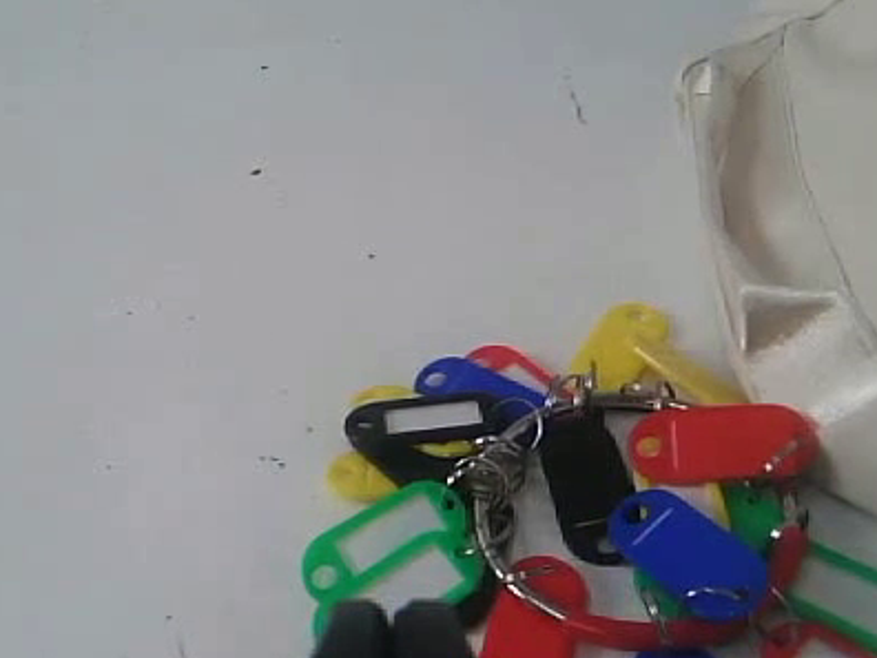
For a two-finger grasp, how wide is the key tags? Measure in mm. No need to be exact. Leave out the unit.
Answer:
22
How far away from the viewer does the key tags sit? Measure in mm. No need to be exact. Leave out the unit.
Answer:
284
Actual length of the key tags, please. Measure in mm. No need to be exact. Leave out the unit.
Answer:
44
